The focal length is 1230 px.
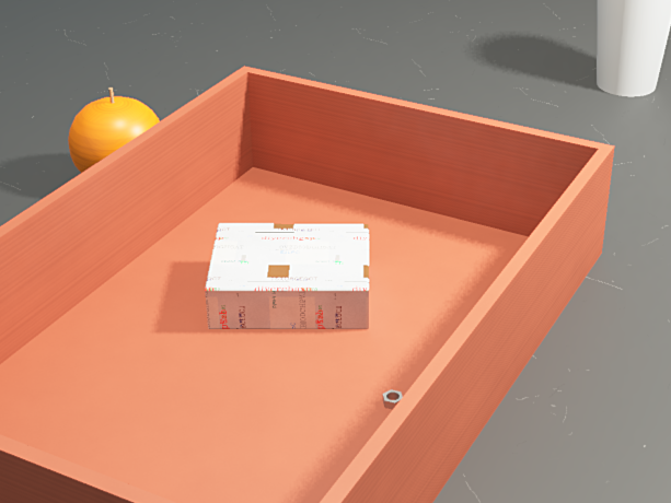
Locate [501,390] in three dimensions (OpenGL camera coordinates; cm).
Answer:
(8.7, -7.3, -64.2)

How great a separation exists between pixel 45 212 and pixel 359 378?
194 mm

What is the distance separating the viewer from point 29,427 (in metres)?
0.629

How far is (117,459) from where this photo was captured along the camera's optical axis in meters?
0.607

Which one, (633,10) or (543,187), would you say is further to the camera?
(633,10)

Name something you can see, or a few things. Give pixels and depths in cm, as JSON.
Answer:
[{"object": "box", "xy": [289, 277], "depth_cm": 69.4}]

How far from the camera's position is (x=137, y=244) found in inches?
30.06

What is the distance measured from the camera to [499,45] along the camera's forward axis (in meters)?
1.061

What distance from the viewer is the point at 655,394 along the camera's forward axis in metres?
0.649

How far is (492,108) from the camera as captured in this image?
3.125 feet

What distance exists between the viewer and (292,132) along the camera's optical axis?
32.90 inches

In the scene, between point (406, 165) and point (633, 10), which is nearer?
point (406, 165)

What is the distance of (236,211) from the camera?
0.814m

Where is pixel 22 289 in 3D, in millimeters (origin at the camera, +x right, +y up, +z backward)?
(-170, -21, -676)

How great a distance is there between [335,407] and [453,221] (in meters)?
0.205

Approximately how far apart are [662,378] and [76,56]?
602 mm

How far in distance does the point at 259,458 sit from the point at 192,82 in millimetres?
468
